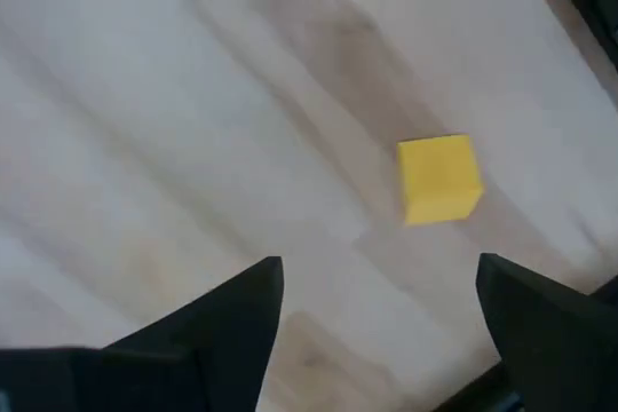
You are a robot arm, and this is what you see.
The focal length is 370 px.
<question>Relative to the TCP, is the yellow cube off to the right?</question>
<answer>yes</answer>
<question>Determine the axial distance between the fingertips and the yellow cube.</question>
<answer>Still 66 millimetres.</answer>
